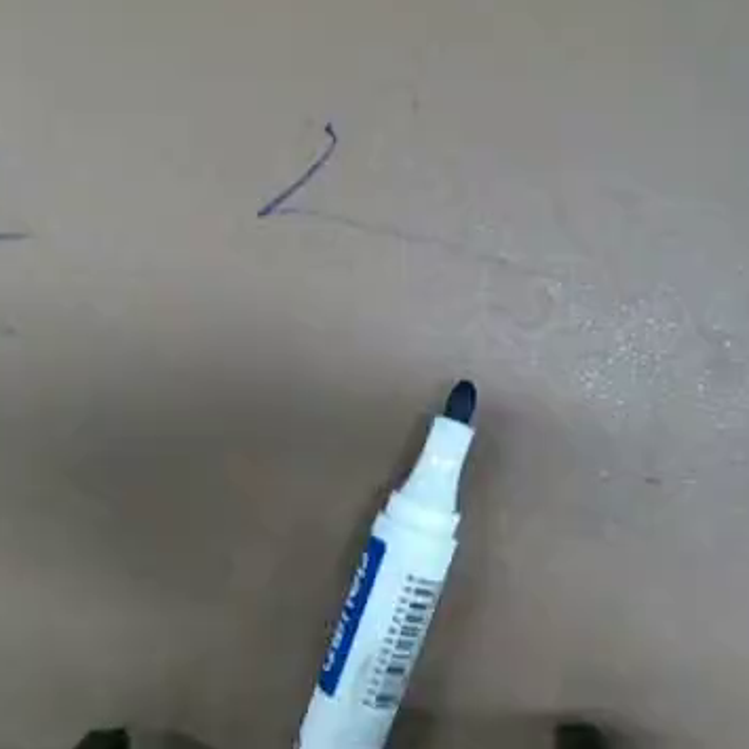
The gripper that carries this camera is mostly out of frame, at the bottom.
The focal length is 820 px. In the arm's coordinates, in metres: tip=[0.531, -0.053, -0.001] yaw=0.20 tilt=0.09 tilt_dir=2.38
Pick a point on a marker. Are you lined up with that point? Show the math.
Marker: at (372, 653)
Where the gripper would land: (350, 741)
Offset right in the picture ≈ 0.006 m
Offset up in the picture ≈ 0.021 m
Picture right, in the arm's axes = (cos(yaw), sin(yaw)) = (cos(0.20), sin(0.20)) = (0.980, 0.199)
Picture up, in the arm's axes = (-sin(yaw), cos(yaw)) = (-0.199, 0.980)
Move = offset right × picture right + offset up × picture up = 0.006 × (0.980, 0.199) + 0.021 × (-0.199, 0.980) = (0.002, 0.022) m
Target = tip + move = (0.531, -0.053) + (0.002, 0.022) = (0.533, -0.031) m
Distance to move = √(0.002² + 0.022²) = 0.022 m
Lined up (within 0.02 m)? 0.022 ≥ 0.02, so no
